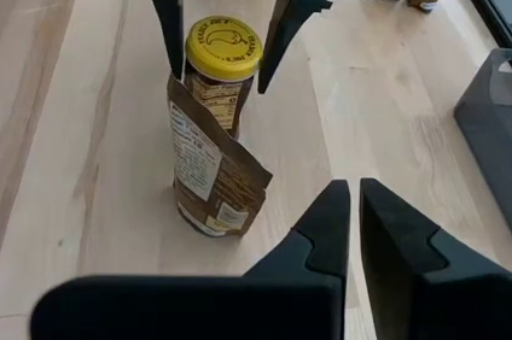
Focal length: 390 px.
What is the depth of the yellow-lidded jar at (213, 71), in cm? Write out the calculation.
Real size ≈ 4.3 cm
Edges: (186, 63), (251, 83)
Size in pixels = √((251 - 186)² + (83 - 63)²) = 68 px
Distance = focal length · real size / size in pixels = 390 · 4.3 / 68 = 24.7 cm
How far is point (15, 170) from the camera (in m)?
0.272
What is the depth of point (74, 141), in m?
0.298
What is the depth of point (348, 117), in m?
0.396
